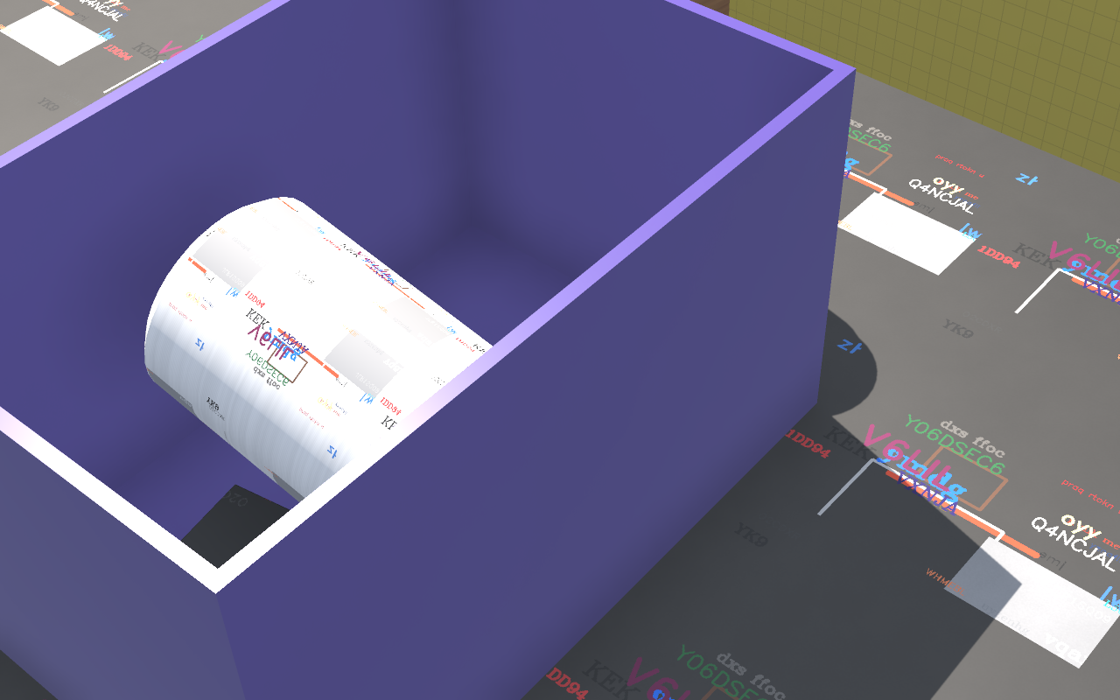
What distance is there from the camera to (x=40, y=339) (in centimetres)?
59.8

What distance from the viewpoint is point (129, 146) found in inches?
23.24

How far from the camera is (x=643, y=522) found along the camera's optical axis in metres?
0.608

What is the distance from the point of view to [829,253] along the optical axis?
634 mm

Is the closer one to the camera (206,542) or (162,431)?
(206,542)

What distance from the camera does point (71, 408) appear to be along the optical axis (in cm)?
62.6

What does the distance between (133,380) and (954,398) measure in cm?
34.2

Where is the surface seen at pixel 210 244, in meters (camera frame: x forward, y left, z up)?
(0.571, 0.123, 0.037)

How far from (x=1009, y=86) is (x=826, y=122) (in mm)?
510

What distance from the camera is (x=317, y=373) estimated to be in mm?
551

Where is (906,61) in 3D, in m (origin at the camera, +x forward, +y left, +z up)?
(1.088, -0.232, 0.193)

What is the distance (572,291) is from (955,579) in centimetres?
22.3

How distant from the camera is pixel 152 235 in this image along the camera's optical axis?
0.619 metres

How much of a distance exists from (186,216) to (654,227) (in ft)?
0.681

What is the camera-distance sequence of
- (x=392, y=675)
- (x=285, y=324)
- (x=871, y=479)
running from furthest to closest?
(x=871, y=479), (x=285, y=324), (x=392, y=675)

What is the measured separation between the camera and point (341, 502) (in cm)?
44.3

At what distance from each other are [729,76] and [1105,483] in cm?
22.7

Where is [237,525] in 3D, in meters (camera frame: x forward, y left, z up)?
(0.612, 0.121, -0.066)

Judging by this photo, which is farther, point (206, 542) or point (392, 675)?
point (206, 542)

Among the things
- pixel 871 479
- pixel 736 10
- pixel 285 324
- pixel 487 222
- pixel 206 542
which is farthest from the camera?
pixel 736 10

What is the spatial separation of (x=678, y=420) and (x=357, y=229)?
7.77 inches

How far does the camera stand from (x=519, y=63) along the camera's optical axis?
0.692m

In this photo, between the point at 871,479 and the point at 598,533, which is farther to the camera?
the point at 871,479
